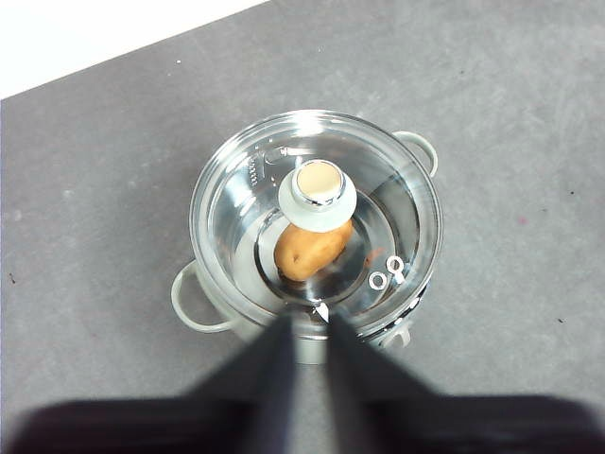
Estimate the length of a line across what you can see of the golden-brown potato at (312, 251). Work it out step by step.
Real size ≈ 7.2 cm
Edge pixels: (274, 254), (343, 249)
Apparent size = √((343 - 274)² + (254 - 249)²) = 69 px
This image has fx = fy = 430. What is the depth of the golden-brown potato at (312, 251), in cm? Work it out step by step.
Depth = focal length · real size / apparent size = 430 · 7.2 / 69 = 44.9 cm
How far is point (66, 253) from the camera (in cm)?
53.5
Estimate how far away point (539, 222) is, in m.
0.564
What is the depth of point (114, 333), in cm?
49.4
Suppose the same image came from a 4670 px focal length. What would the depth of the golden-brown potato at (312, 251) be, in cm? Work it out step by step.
Depth = focal length · real size / apparent size = 4670 · 7.2 / 69 = 487.3 cm
